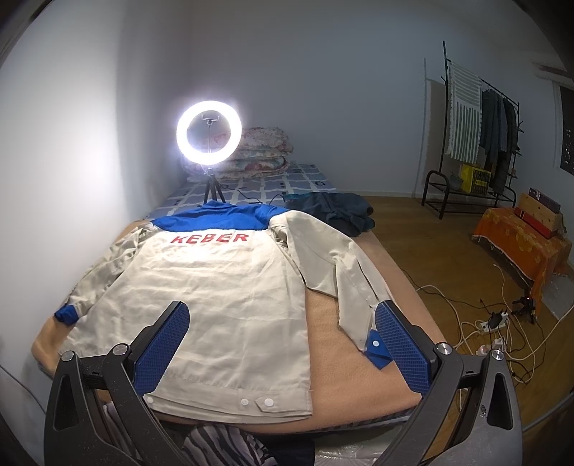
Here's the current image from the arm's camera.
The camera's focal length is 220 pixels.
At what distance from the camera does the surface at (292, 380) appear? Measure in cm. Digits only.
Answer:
24.8
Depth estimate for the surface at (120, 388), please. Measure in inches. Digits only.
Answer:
1.6
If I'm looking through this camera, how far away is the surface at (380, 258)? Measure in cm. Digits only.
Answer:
50.5
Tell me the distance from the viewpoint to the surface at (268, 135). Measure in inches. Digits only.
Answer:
48.4
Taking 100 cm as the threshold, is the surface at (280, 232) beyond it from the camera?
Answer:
no
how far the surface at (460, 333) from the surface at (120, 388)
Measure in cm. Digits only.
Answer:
103.8
